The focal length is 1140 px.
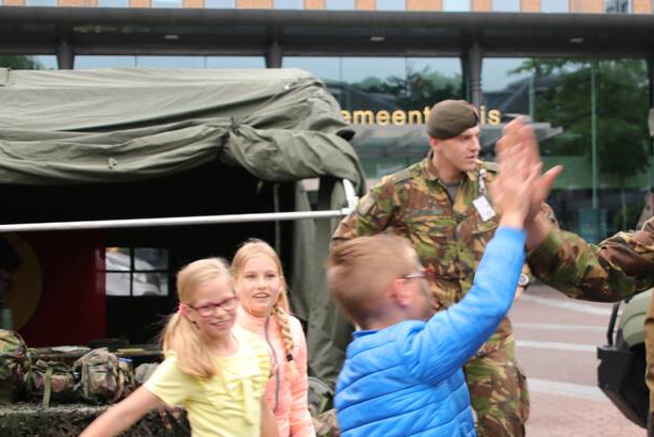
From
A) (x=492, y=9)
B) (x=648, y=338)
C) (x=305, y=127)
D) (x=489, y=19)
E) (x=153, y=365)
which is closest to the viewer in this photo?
(x=648, y=338)

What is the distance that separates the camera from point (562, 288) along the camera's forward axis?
3145 millimetres

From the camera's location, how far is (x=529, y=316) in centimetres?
2166

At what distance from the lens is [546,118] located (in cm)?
2927

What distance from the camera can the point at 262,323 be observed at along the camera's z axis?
17.1 ft

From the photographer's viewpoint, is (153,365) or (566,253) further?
(153,365)

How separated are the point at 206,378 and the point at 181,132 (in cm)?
441

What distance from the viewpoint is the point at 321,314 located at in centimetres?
852

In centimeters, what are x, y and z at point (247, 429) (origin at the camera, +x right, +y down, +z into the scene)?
(-29, 77, 417)

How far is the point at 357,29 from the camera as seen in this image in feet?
90.6

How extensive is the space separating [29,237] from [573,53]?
2107cm

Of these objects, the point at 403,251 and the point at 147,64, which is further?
the point at 147,64

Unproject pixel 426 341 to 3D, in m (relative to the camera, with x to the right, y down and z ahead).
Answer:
(0.25, 0.31, 2.84)

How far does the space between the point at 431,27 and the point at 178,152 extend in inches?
790

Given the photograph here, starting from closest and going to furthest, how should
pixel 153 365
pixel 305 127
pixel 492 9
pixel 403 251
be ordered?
pixel 403 251
pixel 153 365
pixel 305 127
pixel 492 9

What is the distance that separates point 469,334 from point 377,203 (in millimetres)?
2753

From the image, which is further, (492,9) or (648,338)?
(492,9)

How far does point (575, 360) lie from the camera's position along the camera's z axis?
14377mm

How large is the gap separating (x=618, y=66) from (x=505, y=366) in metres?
25.4

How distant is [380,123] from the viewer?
28426 millimetres

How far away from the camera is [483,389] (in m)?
5.22

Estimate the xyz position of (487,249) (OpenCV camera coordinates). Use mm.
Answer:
(399, 78, 2826)

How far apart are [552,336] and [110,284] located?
8847mm
